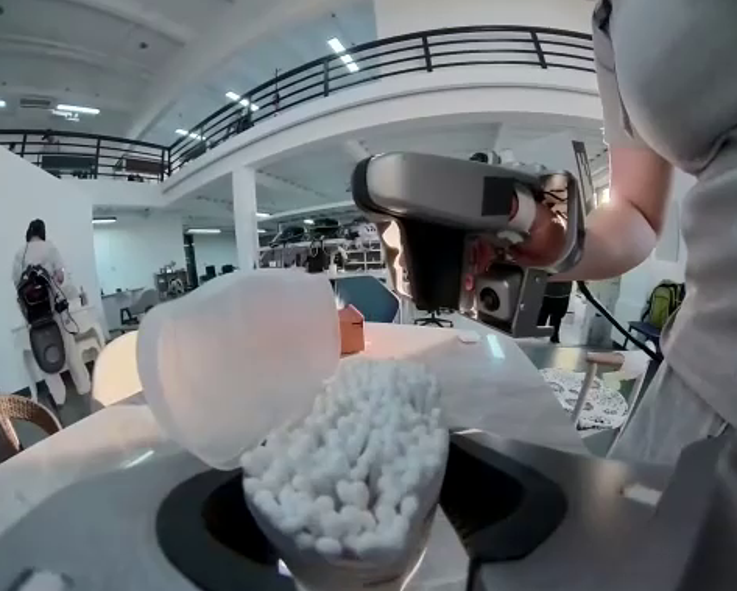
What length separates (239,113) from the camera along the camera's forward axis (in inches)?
119.47

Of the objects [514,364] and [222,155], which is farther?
[222,155]

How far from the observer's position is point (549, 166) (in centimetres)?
333.1

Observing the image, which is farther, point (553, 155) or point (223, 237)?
point (223, 237)

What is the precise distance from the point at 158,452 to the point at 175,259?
6243 mm

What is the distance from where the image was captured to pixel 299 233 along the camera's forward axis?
2.988 meters

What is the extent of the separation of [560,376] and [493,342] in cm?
62.6

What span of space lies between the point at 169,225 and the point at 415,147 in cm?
537.9

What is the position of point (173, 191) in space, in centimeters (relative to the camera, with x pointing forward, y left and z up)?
(351.5, 362.6, 204.3)

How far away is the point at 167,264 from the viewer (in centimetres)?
443.4

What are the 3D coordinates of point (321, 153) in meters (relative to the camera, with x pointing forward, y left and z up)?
(3.349, 0.705, 2.201)

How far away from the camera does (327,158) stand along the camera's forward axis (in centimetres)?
352.9

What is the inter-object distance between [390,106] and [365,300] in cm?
222.9

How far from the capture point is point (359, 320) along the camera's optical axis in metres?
0.494

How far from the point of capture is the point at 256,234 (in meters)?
3.192

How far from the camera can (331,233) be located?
9.171 ft

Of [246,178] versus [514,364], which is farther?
[246,178]

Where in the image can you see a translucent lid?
[240,362]
